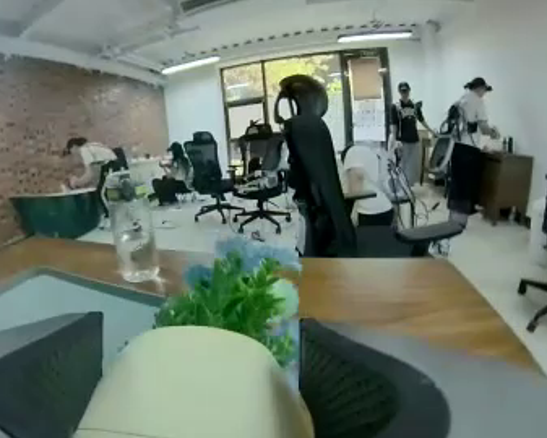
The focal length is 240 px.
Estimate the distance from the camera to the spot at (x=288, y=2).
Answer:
240 centimeters
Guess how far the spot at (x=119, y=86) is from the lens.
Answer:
351 centimeters
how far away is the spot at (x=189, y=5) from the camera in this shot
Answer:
215 centimeters
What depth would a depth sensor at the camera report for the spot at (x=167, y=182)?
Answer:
375 centimeters
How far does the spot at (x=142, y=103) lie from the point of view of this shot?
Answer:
419 centimeters
